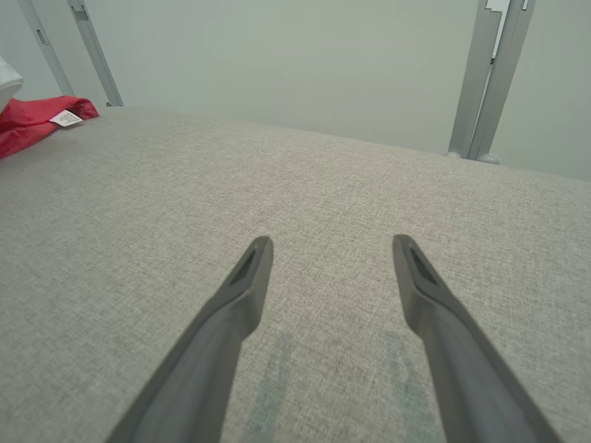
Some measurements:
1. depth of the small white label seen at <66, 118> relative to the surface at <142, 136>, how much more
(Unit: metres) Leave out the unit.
0.055
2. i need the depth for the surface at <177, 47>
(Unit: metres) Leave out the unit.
0.713
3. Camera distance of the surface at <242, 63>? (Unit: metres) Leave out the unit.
0.647
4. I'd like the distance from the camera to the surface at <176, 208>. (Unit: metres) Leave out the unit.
0.215
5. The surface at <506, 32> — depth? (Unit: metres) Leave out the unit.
0.396
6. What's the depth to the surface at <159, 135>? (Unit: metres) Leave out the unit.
0.343
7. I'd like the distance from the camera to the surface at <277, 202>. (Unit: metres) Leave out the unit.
0.208
